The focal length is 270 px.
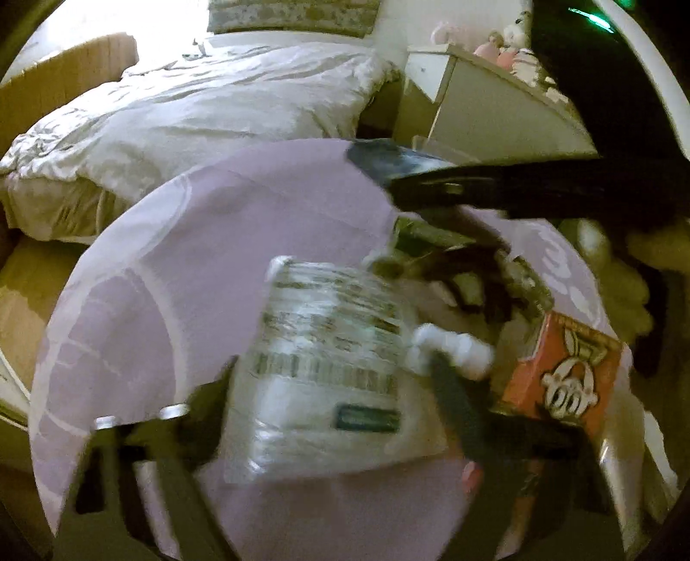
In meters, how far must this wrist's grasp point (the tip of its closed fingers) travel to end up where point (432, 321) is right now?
0.063

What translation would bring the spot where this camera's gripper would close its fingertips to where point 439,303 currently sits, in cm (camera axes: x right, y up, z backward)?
(6.4, 2.5, -3.2)

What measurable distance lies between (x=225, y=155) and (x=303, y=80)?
923 mm

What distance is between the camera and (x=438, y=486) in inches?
3.73

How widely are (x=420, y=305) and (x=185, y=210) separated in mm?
173

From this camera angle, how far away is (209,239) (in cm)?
15.4

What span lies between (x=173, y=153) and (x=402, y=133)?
1.257 meters

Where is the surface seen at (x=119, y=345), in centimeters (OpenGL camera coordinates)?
(-11.3, -3.0, -9.9)

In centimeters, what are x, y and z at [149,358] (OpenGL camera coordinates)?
(-9.3, -3.5, -10.3)

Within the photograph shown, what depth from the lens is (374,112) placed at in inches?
57.74

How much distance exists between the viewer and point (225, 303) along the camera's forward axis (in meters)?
0.132

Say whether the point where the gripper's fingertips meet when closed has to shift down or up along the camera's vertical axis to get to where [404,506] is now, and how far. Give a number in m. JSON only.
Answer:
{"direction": "down", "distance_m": 0.065}

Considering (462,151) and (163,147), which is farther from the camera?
(462,151)

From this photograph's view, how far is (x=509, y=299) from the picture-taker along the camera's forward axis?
6.96 inches

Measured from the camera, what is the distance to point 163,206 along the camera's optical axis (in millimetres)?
158

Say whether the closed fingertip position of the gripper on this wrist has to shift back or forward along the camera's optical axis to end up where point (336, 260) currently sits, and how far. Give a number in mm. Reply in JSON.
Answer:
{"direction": "forward", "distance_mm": 36}

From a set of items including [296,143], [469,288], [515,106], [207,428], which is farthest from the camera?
[515,106]

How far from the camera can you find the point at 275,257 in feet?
0.517

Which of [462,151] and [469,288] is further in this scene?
[462,151]

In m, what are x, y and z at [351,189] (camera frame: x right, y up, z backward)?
(0.011, 0.084, -0.216)

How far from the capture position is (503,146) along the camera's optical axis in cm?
56.9

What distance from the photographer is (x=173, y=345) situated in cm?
11.1

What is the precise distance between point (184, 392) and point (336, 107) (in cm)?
81.9

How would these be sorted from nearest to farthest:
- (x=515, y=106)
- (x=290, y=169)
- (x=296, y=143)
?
(x=290, y=169), (x=296, y=143), (x=515, y=106)

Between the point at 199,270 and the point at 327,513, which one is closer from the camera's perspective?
the point at 327,513

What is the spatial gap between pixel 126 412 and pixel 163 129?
0.503 meters

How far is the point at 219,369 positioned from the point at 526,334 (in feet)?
0.669
